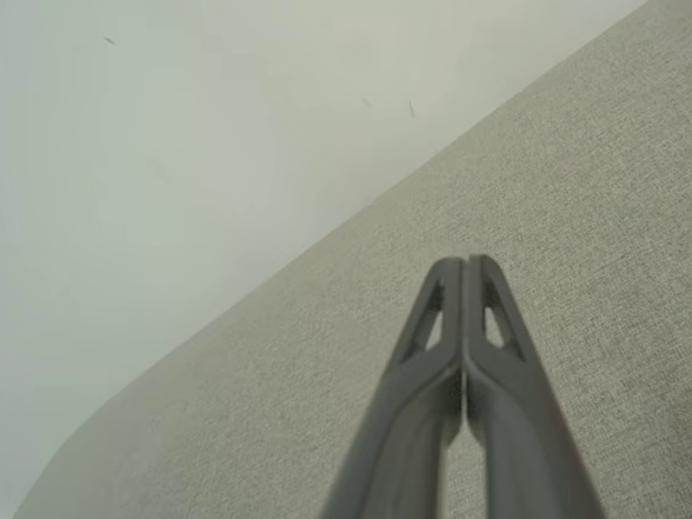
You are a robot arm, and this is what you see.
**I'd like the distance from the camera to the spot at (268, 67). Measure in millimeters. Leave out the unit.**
625

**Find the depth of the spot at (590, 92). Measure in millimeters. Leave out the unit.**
341

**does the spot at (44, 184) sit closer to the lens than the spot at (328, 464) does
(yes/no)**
no

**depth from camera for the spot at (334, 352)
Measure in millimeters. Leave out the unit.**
345

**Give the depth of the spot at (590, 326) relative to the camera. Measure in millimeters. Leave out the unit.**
212

